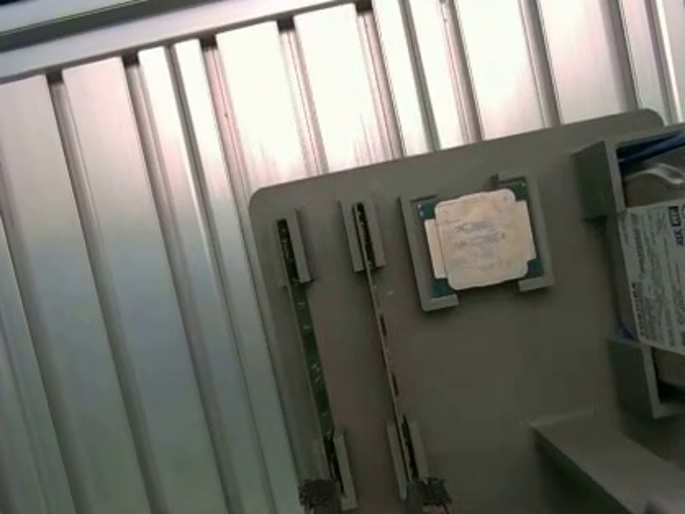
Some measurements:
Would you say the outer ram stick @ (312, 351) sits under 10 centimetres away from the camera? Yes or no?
no
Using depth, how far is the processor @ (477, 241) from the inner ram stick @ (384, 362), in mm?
75
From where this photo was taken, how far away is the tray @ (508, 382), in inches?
12.5
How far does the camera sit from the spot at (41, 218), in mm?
330
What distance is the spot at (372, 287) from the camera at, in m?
0.311
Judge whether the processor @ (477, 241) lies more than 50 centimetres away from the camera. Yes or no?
no
